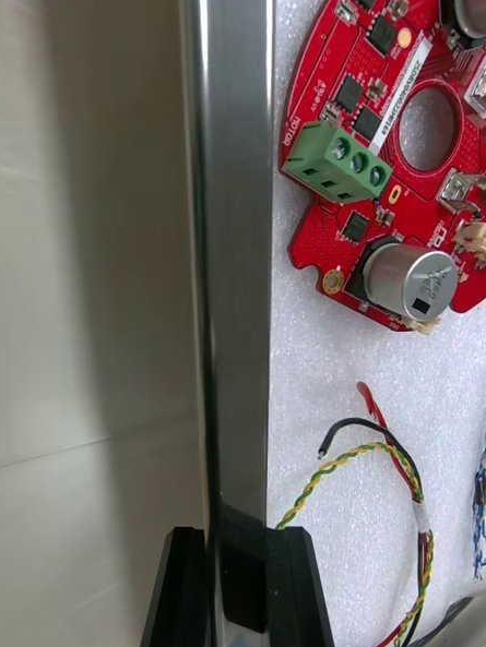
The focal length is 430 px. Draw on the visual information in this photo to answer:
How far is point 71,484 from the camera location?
11.5 cm

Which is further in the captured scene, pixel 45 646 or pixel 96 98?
pixel 45 646

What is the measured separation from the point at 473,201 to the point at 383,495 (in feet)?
0.439

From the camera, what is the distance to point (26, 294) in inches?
3.71

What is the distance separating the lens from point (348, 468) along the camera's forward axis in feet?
0.593

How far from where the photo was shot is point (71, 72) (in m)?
0.087

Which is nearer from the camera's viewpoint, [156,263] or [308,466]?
[156,263]

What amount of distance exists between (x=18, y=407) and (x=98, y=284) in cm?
3.5

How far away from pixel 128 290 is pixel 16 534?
0.071 meters

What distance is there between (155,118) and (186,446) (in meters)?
0.091

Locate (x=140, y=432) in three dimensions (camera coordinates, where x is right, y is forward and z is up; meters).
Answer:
(-0.029, 0.121, -0.031)

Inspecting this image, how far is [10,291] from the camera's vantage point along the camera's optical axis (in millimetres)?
93

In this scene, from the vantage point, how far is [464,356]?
195 millimetres

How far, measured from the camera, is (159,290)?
111 millimetres

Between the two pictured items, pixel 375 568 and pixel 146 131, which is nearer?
pixel 146 131

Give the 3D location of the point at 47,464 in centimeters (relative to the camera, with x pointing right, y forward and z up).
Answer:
(-5.0, 10.9, -3.6)

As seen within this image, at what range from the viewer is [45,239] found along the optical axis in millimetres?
93
